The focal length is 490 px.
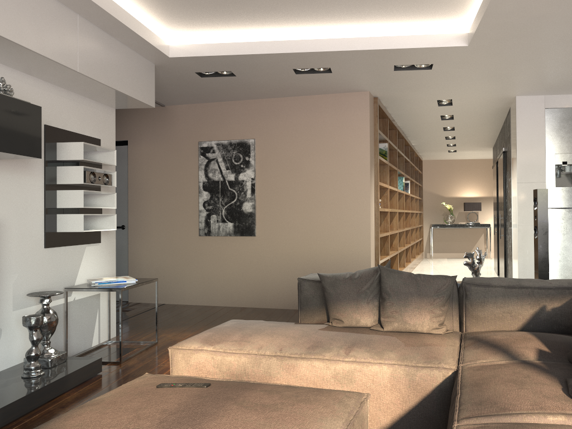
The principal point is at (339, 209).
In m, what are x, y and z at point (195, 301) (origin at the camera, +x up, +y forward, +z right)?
(-1.14, 6.09, -1.80)

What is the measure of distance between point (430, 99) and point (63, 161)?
4.03 metres

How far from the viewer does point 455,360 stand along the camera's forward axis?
2.39 metres

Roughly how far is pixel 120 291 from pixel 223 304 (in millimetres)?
2387

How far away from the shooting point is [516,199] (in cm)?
584

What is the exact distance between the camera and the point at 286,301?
19.0 feet

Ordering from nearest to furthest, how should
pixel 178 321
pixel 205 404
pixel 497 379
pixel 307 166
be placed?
1. pixel 205 404
2. pixel 497 379
3. pixel 178 321
4. pixel 307 166

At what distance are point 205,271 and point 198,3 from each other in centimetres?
336

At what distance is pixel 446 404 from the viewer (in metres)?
2.29

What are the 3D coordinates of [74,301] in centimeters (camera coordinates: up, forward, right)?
(-74, 392, -212)

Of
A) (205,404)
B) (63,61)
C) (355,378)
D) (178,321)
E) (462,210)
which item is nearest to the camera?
(205,404)

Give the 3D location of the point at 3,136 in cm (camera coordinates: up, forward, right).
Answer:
(41, 271, -186)

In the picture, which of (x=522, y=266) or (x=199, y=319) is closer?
(x=199, y=319)

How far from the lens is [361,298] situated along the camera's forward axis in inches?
116

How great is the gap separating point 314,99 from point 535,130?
104 inches

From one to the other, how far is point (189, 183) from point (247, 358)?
398 cm

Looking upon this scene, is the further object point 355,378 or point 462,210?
point 462,210

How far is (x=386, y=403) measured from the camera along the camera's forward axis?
2356mm

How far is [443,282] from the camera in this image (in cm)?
293

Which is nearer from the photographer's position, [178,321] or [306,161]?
[178,321]

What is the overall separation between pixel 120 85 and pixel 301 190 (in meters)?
2.38

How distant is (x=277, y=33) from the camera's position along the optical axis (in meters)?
4.29

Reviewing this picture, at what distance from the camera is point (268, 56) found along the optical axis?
433cm
